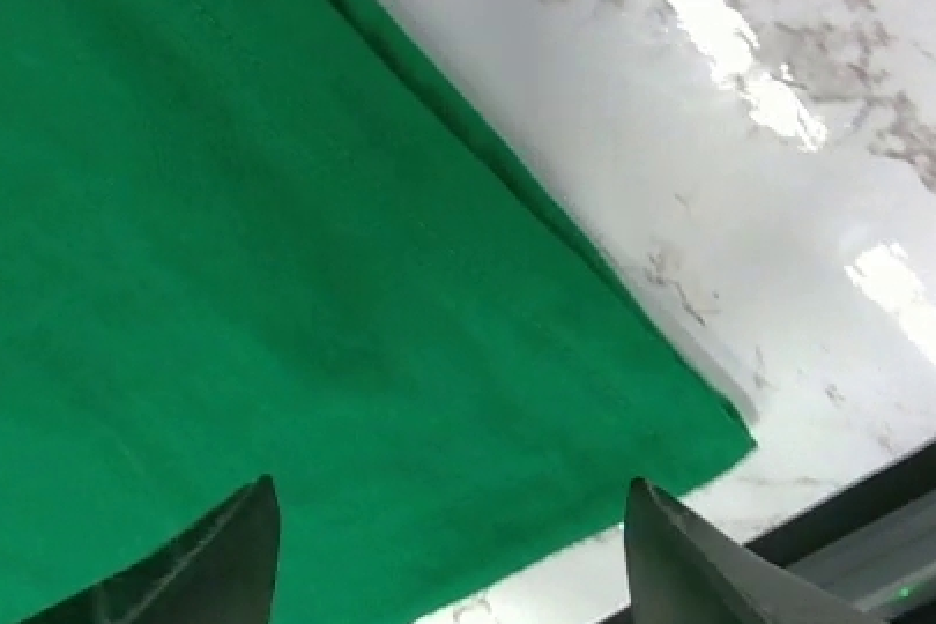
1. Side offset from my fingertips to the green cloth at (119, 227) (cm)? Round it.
5 cm to the left
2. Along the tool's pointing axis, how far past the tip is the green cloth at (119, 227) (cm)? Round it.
About 4 cm
